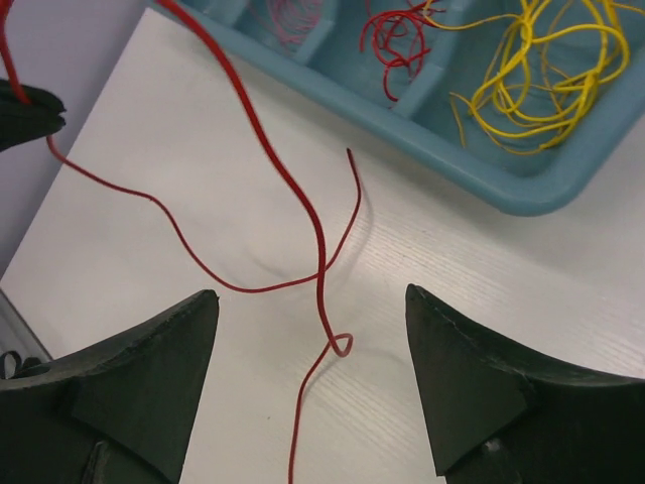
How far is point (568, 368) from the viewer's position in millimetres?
74

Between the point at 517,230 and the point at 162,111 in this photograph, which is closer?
the point at 517,230

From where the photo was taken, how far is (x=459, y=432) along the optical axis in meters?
0.091

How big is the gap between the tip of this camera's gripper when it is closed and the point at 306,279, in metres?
0.213

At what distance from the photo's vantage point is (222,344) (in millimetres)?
385

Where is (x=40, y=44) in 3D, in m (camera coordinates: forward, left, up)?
(0.535, 0.385, 0.271)

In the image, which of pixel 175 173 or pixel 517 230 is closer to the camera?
pixel 517 230

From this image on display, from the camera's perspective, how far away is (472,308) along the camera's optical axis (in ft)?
0.963

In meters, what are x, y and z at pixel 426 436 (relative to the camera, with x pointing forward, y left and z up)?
(0.287, -0.074, -0.139)

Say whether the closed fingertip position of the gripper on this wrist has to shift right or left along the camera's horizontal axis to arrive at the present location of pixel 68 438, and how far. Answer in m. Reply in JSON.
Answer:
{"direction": "left", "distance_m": 0.036}

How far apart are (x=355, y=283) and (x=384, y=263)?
0.100 ft

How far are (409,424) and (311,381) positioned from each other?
87 millimetres

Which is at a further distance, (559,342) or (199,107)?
(199,107)

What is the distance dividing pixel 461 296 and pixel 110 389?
10.49 inches

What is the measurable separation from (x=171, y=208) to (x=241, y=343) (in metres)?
0.188

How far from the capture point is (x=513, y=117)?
30.3 cm

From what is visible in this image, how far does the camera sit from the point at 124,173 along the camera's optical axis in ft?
1.699

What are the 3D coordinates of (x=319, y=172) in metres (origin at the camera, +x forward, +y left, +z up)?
(0.382, 0.004, 0.069)

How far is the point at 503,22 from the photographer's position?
11.76 inches

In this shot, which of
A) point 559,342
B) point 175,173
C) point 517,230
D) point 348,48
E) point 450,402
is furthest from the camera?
point 175,173

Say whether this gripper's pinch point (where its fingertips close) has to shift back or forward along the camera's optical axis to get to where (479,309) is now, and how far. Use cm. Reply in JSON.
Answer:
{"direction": "forward", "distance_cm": 14.2}

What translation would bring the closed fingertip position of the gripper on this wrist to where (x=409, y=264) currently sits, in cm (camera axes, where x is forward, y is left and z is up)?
(17.3, -7.4, 0.3)

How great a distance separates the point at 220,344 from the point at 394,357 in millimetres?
174

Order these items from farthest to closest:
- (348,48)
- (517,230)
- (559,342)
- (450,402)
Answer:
(348,48), (517,230), (559,342), (450,402)

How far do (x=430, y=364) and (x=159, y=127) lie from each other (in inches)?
19.59

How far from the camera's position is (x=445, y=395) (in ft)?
0.328

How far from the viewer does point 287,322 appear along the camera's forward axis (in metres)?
0.359
